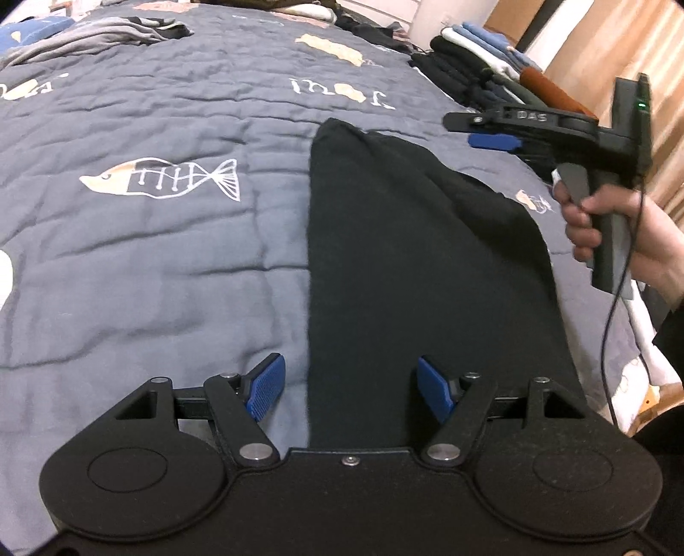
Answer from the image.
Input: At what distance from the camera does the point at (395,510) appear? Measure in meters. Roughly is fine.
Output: 0.05 meters.
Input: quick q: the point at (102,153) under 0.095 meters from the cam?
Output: No.
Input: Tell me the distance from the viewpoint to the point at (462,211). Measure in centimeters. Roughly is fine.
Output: 28 centimeters.
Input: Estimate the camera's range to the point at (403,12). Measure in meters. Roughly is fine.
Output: 1.34 meters.
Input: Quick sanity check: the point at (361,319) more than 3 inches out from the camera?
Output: Yes.
